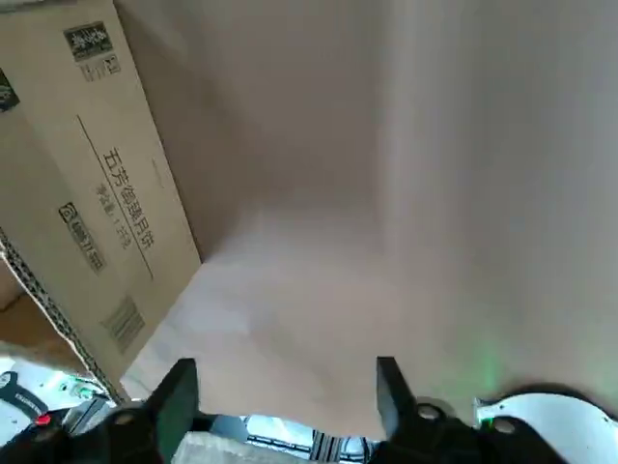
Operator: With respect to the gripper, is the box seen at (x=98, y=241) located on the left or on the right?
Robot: left
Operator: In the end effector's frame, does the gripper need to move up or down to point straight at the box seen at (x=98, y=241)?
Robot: up
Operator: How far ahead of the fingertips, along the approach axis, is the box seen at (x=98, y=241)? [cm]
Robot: ~21.4 centimeters
